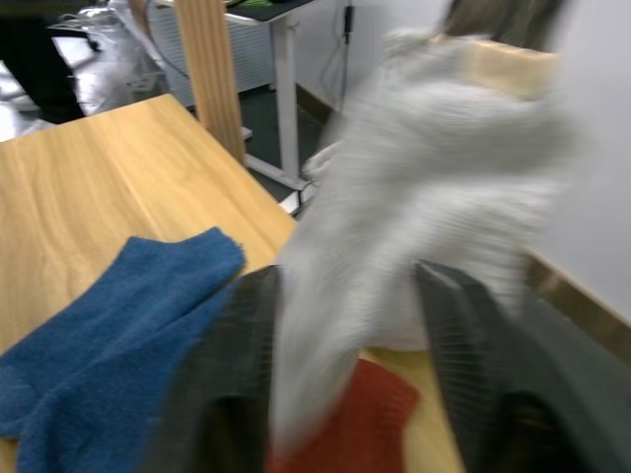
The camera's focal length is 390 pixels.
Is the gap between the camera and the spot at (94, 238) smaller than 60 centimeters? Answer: yep
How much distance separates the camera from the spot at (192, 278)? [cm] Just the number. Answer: 26.3
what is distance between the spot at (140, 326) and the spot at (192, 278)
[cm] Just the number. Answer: 4.5
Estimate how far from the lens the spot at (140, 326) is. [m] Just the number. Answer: 0.236
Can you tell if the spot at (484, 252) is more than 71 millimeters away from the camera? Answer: yep
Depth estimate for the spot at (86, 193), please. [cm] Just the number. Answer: 33.5
